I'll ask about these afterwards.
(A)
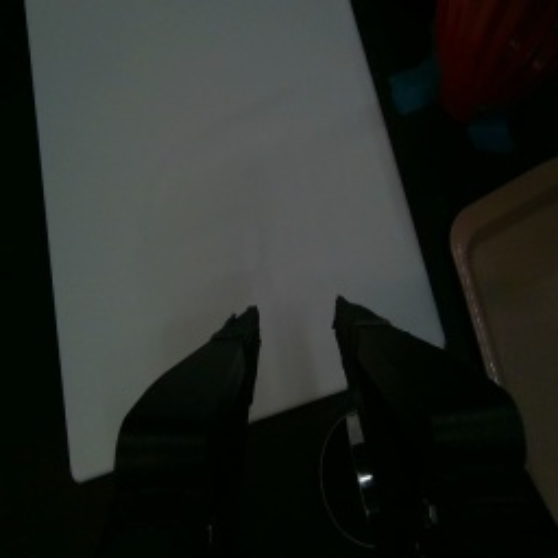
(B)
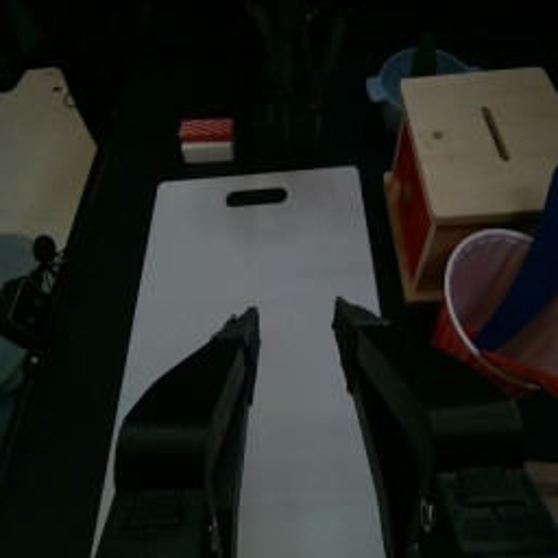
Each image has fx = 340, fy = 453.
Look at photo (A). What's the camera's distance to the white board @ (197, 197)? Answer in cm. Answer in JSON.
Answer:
{"answer_cm": 26.1}
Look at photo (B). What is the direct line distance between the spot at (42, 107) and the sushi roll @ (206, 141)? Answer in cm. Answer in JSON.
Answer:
{"answer_cm": 210.9}
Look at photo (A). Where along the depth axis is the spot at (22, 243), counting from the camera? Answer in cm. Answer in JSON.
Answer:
{"answer_cm": 29.3}
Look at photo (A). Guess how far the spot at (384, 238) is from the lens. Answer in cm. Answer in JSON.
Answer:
{"answer_cm": 22.7}
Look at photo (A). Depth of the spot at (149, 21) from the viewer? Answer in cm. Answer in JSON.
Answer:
{"answer_cm": 29.0}
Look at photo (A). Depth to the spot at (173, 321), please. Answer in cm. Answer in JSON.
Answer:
{"answer_cm": 25.3}
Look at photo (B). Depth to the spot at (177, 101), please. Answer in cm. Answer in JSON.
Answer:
{"answer_cm": 56.5}
